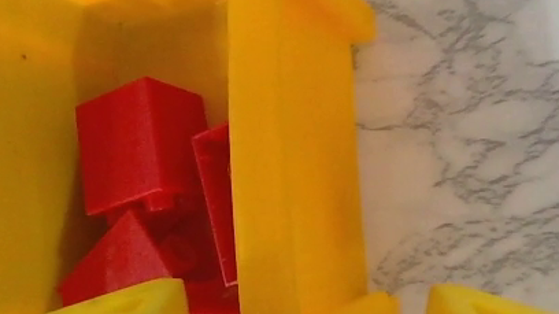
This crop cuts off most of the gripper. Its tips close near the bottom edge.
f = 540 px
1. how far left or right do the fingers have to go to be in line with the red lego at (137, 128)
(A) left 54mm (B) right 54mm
(A) left 54mm
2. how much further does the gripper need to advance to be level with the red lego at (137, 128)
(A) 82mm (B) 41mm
(A) 82mm
